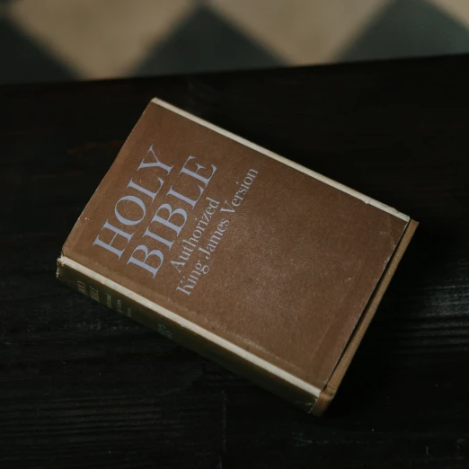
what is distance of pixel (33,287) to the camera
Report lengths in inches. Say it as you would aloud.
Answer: twenty-six inches
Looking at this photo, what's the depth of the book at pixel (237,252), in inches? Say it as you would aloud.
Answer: twenty-four inches
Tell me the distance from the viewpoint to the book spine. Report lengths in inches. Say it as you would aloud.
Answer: twenty-four inches
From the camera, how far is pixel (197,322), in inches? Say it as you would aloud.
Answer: twenty-three inches
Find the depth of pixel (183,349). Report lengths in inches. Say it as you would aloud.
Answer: twenty-five inches
